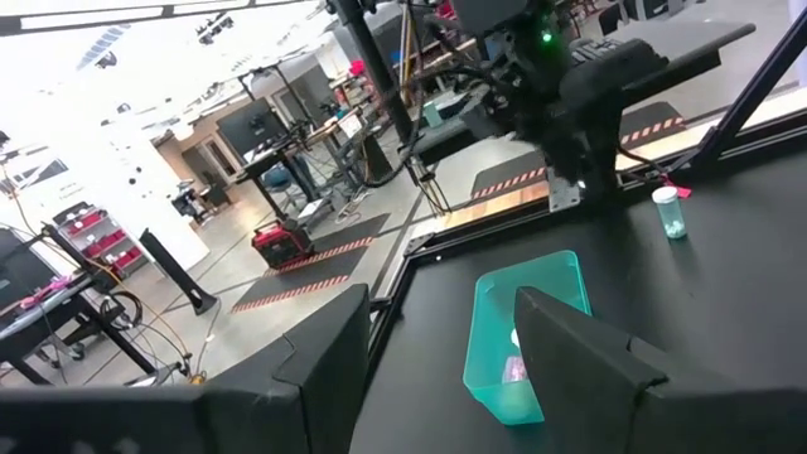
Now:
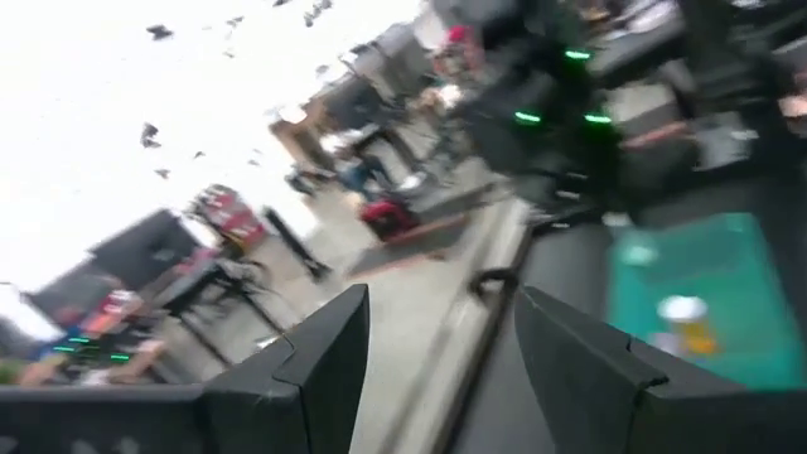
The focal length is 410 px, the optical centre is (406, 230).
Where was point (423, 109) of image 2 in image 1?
[323, 136]
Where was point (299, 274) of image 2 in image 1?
[178, 305]
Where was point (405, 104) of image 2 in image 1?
[305, 130]
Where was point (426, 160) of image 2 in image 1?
[325, 188]
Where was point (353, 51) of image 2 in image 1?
[251, 72]
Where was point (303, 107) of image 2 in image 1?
[191, 124]
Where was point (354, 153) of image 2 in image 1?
[250, 176]
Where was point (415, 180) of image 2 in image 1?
[313, 208]
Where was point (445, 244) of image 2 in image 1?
[342, 273]
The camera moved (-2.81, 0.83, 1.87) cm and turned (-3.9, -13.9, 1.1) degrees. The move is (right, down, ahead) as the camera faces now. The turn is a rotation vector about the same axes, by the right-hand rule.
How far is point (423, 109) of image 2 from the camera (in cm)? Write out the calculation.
Same point in image 1: (323, 136)
Lens distortion: small
Corrected for the turn = (323, 136) rotated by (3.9, 13.9, -1.1) degrees = (421, 109)
Parallax in x = 421 - 423 = -2 px, too small to triangulate
Estimated depth ≈ 471.1 cm
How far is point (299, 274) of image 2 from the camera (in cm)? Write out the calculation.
Same point in image 1: (178, 305)
Lens distortion: small
Corrected for the turn = (178, 305) rotated by (3.9, 13.9, -1.1) degrees = (297, 274)
Parallax in x = 297 - 299 = -2 px, too small to triangulate
Estimated depth ≈ 501.3 cm
